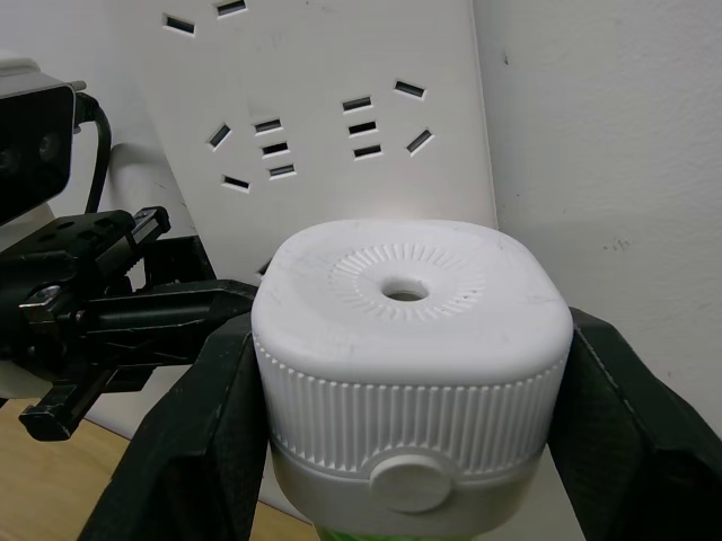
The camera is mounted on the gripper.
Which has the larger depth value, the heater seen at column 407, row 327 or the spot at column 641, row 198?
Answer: the spot at column 641, row 198
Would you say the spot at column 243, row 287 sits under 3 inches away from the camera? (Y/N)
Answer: N
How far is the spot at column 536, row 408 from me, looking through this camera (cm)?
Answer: 7.0 centimeters
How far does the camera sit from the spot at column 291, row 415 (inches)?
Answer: 2.8 inches
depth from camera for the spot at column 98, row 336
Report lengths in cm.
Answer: 13.0 centimeters
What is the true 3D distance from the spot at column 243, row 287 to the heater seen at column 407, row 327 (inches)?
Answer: 2.8 inches
